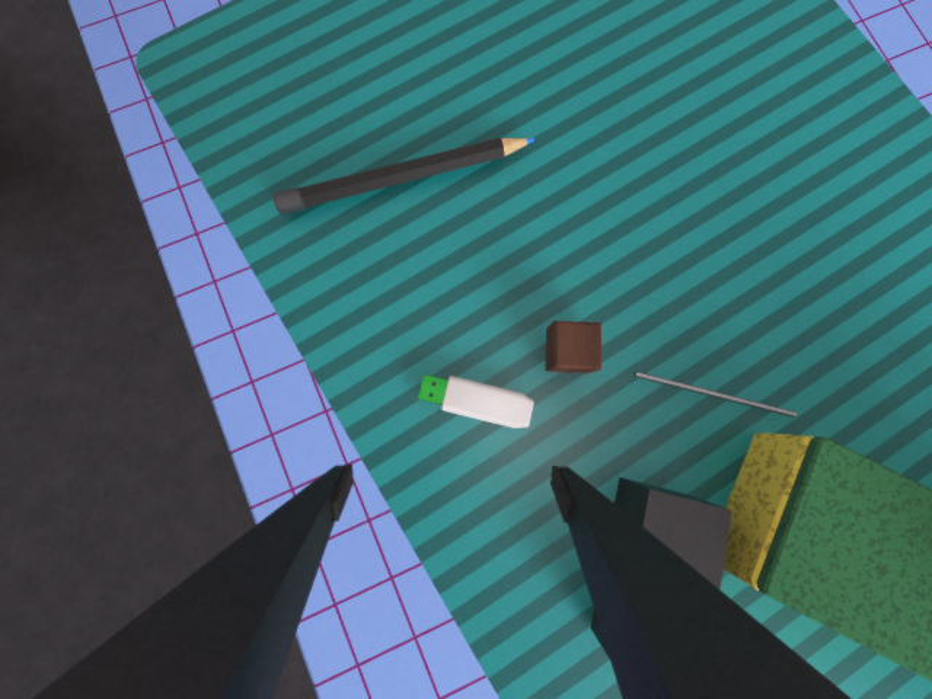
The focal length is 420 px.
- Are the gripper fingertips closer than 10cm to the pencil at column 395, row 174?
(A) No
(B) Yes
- A
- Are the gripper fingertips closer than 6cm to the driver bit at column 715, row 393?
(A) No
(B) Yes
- A
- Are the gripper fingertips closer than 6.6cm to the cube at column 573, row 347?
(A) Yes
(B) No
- B
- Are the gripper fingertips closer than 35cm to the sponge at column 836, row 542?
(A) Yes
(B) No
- A
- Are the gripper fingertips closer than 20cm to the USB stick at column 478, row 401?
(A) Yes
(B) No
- A
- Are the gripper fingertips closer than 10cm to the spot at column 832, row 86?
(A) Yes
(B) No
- B
